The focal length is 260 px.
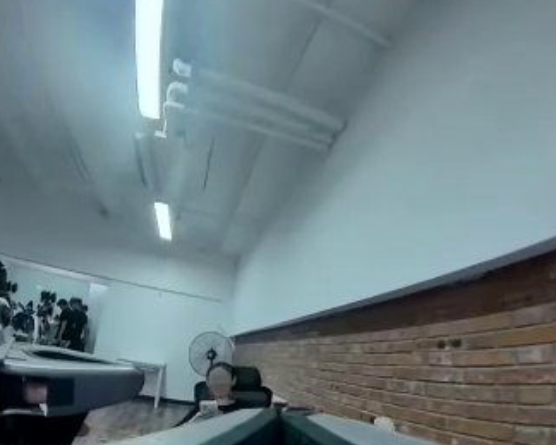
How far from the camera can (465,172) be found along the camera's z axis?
83.9 centimetres

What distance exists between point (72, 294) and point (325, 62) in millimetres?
5093

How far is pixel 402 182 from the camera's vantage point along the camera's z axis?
118.7 cm

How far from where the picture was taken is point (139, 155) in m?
2.688

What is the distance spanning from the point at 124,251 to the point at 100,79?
3.250 metres

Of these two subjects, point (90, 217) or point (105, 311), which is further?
point (90, 217)

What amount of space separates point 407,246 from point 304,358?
129.9 cm

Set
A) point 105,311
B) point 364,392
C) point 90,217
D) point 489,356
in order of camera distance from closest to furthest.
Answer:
point 489,356 < point 364,392 < point 105,311 < point 90,217

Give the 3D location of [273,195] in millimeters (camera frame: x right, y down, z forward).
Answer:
(-55, -359, 3414)

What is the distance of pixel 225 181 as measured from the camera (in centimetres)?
325.7

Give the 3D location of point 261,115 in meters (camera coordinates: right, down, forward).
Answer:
(-0.126, -0.836, 2.028)

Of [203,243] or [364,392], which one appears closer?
[364,392]

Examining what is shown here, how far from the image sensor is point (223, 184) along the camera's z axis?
333.2 cm

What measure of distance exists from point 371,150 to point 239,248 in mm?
3807

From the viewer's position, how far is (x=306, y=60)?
193.6 cm

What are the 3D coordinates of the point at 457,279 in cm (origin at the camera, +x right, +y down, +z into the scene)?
(65.3, 18.1, 81.4)

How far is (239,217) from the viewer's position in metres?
3.996

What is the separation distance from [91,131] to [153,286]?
2.873 metres

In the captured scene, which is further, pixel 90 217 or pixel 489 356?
pixel 90 217

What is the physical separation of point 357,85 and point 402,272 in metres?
1.666

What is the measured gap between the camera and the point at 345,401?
1210mm

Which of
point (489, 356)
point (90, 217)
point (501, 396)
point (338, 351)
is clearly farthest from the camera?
point (90, 217)

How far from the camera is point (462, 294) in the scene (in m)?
0.832
